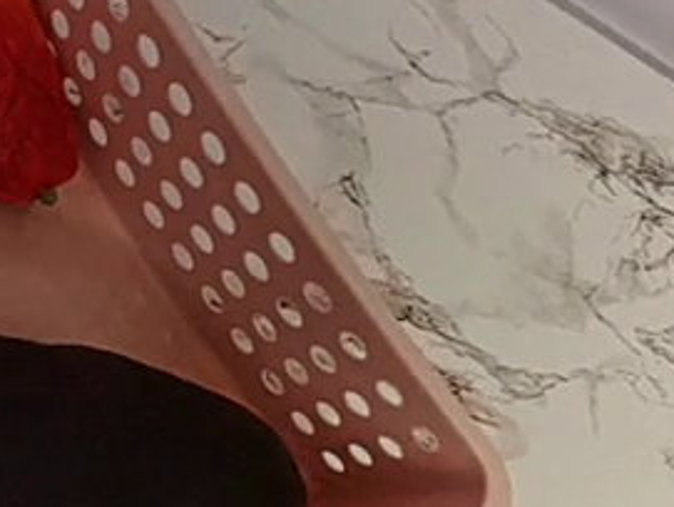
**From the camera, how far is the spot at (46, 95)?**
223 mm or so.

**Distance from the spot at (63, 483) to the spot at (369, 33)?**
~227 mm

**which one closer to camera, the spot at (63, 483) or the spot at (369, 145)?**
The spot at (63, 483) is in front.

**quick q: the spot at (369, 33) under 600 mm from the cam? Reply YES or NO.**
YES

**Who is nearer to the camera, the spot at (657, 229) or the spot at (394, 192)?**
The spot at (394, 192), I think.

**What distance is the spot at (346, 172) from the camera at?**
Close to 311 mm.

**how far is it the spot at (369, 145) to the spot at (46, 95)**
135 mm or so.

